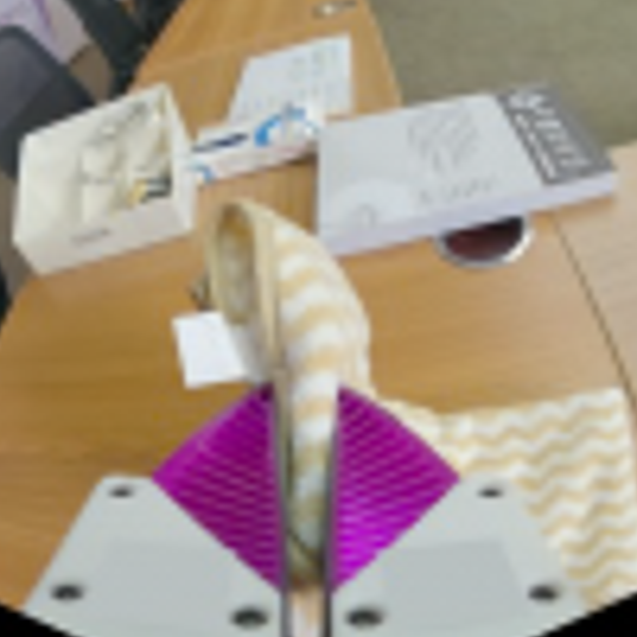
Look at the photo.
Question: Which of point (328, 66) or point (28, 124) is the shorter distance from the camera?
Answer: point (328, 66)

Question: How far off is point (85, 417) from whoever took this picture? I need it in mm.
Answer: 462 mm

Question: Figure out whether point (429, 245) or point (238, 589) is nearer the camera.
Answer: point (238, 589)

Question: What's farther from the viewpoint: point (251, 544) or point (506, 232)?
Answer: point (506, 232)

